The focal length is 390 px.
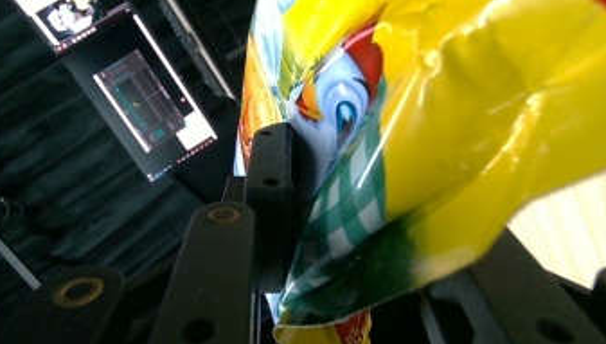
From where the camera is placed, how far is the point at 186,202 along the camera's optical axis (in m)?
2.525

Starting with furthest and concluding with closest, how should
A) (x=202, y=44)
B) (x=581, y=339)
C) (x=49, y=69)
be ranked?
(x=49, y=69)
(x=202, y=44)
(x=581, y=339)

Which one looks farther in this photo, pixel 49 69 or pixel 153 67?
pixel 49 69

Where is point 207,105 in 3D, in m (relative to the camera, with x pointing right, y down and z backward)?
(-0.497, -0.348, -2.023)

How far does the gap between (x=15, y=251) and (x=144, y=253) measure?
2.493 feet

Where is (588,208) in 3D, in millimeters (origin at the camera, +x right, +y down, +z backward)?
(216, 27, -296)

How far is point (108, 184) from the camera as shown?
95.44 inches

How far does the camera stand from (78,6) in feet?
5.841

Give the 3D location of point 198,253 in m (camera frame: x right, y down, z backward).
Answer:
(-0.017, 0.013, -0.065)

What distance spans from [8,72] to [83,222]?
38.68 inches

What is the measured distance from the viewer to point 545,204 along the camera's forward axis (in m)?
0.341

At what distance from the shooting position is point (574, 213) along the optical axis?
1.028ft

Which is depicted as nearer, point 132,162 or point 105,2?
point 105,2

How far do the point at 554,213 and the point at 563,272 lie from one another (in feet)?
0.273

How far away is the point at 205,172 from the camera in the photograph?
2.167 meters

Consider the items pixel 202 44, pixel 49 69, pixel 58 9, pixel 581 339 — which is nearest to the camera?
pixel 581 339

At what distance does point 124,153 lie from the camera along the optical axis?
2408 mm

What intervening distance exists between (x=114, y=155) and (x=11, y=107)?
63.5 centimetres

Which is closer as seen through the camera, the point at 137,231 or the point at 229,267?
the point at 229,267

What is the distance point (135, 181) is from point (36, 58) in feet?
2.982

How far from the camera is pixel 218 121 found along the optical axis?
6.754 feet

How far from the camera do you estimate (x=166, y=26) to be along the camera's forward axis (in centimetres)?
204.2

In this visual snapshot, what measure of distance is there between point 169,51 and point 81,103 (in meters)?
0.763
